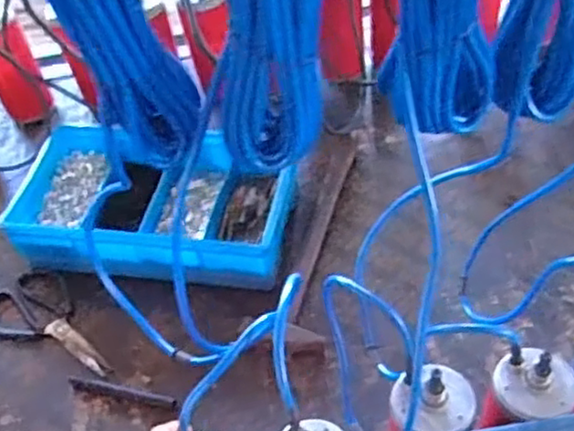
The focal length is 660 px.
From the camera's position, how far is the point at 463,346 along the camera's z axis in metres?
0.764

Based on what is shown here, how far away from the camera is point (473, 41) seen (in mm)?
447

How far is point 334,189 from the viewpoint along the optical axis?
918 millimetres

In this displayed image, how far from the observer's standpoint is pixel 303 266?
84.0cm

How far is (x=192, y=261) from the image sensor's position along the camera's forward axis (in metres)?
0.811

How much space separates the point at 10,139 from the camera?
1060mm

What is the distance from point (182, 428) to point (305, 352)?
0.250 metres

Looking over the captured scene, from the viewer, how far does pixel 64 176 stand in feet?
3.030

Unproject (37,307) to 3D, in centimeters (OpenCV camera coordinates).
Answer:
(-30.7, 11.8, 83.9)

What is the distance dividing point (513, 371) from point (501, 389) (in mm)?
20

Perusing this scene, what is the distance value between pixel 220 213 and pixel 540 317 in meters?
0.418

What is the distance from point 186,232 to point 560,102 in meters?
0.521

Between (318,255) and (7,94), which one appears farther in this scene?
(7,94)

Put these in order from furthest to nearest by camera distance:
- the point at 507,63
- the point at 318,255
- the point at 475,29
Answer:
the point at 318,255 > the point at 507,63 > the point at 475,29

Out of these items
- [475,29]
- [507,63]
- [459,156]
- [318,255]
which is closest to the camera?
[475,29]

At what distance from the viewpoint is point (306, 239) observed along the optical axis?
872 millimetres

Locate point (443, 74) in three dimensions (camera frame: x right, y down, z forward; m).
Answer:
(0.107, -0.093, 0.451)

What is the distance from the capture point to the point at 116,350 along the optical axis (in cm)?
78.6

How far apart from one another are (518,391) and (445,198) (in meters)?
0.397

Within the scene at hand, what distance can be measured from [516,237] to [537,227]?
1.22 inches

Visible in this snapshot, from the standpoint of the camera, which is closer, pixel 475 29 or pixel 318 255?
pixel 475 29

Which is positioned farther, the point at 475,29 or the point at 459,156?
the point at 459,156

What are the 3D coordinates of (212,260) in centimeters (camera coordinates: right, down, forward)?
(-8.7, 5.8, 80.7)
